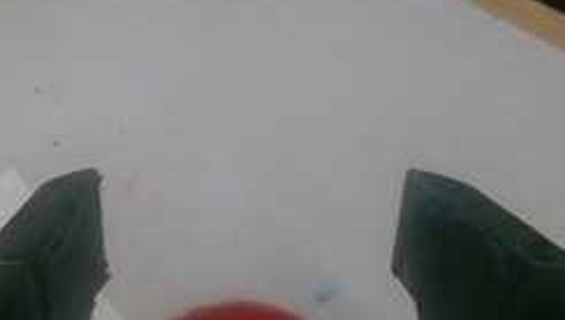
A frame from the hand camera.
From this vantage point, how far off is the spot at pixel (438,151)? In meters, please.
0.273

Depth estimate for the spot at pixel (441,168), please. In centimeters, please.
26.5

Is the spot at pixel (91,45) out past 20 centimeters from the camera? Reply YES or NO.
YES

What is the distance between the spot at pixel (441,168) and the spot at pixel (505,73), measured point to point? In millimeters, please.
110

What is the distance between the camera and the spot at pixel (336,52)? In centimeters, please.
32.0

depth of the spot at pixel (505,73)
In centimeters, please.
33.8

